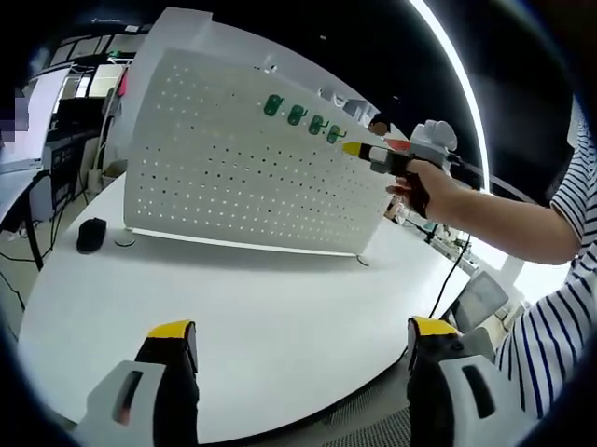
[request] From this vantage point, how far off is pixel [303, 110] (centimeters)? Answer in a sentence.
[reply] Seen from the camera, pixel [303, 110] lies at a depth of 34.7 cm.
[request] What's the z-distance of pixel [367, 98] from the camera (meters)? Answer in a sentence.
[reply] Pixel [367, 98] is at a depth of 2.836 m.
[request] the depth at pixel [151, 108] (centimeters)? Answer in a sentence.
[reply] The depth of pixel [151, 108] is 21.9 cm.
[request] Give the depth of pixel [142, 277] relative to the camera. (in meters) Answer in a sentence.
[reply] Seen from the camera, pixel [142, 277] lies at a depth of 0.237 m.
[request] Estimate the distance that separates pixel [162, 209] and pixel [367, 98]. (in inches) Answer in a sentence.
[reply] The actual distance between pixel [162, 209] and pixel [367, 98] is close to 147.6 in.
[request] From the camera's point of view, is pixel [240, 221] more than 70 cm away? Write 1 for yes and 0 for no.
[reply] 0
